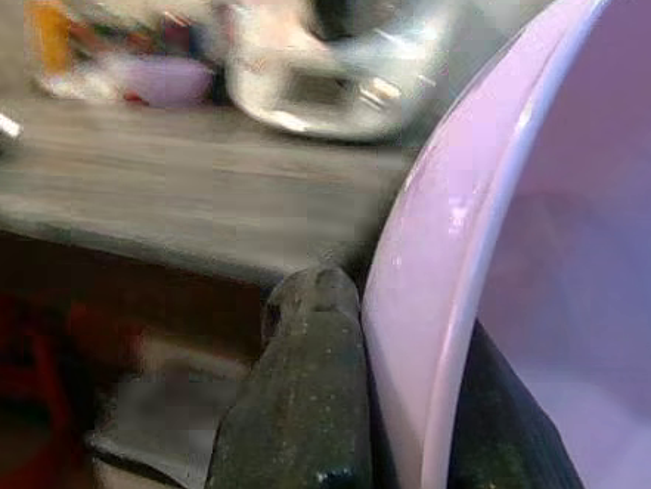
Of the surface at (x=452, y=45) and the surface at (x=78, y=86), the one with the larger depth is the surface at (x=78, y=86).
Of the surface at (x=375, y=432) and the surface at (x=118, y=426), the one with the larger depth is the surface at (x=118, y=426).
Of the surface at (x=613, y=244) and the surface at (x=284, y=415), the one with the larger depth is the surface at (x=613, y=244).
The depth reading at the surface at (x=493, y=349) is 6.9 cm.
